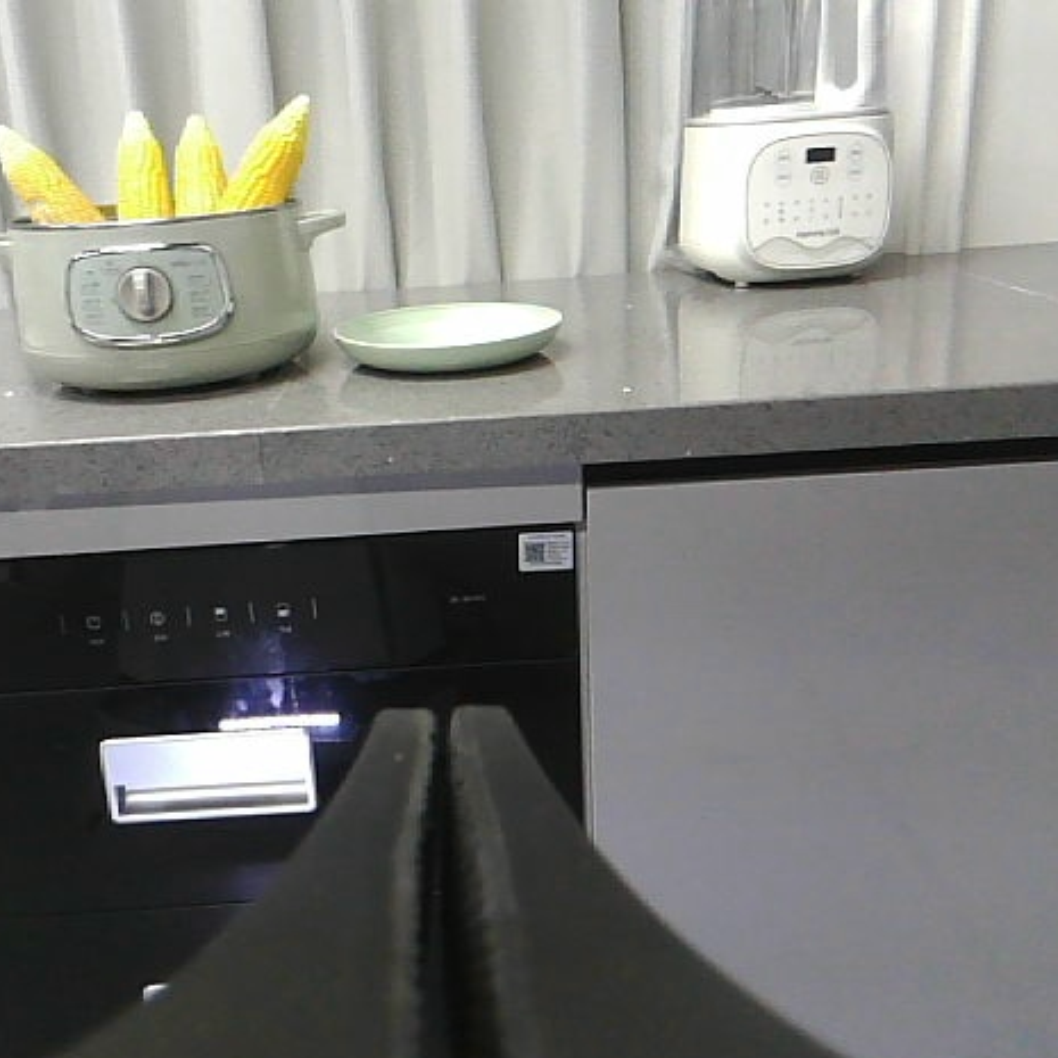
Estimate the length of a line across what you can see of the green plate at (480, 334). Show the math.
Physical size ~ 17.7 cm
Opposite edges: (341, 345), (556, 329)
Size in the image = sqrt((556 - 341)**2 + (345 - 329)**2) = 216 px
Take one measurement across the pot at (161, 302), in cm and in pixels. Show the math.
Physical size ~ 12.3 cm
Opposite edges: (156, 221), (167, 384)
Size in the image = sqrt((167 - 156)**2 + (384 - 221)**2) = 163 px
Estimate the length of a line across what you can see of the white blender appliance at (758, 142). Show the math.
Physical size ~ 20.9 cm
Opposite edges: (683, 142), (890, 142)
Size in the image = 890 - 683 = 207 px
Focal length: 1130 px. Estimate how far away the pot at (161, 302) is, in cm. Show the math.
Distance from the camera = focal length * physical size / size in the image = 1130 * 12.3 / 163 = 85.3 cm
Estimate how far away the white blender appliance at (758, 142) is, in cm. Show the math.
Distance from the camera = focal length * physical size / size in the image = 1130 * 20.9 / 207 = 114.1 cm
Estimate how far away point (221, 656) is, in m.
0.864
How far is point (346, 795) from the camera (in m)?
0.097
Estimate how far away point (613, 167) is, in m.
1.344
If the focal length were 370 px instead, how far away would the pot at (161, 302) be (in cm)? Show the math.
Distance from the camera = focal length * physical size / size in the image = 370 * 12.3 / 163 = 27.9 cm
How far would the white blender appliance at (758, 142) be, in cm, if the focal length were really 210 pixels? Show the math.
Distance from the camera = focal length * physical size / size in the image = 210 * 20.9 / 207 = 21.2 cm
